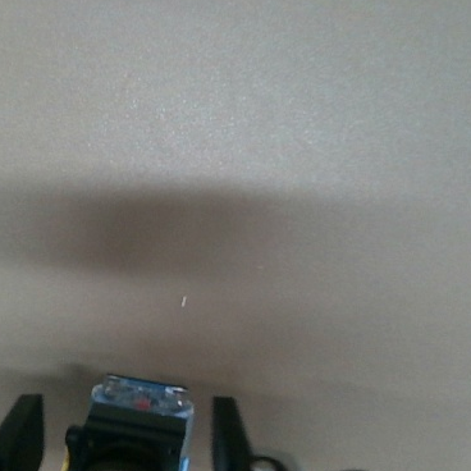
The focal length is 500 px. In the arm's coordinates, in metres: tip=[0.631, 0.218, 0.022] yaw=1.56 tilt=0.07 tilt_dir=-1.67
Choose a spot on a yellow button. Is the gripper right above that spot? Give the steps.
Yellow button: pixel (136, 440)
Going straight down, the gripper lands at: (130, 424)
Error right in the picture ≈ 0.003 m
Error up in the picture ≈ 0.001 m
Picture right, in the arm's axes = (cos(yaw), sin(yaw)) = (cos(1.56), sin(1.56)) = (0.011, 1.000)
Picture up, in the arm's axes = (-sin(yaw), cos(yaw)) = (-1.000, 0.011)
Move = error right · picture right + error up · picture up = 0.003 · (0.011, 1.000) + 0.001 · (-1.000, 0.011) = (-0.001, 0.003) m
New position = tip + move = (0.631, 0.218) + (-0.001, 0.003) = (0.630, 0.221) m
Distance to move = √((-0.001)² + 0.003²) = 0.003 m
Lined up (within 0.02 m)? 0.003 < 0.02, so yes
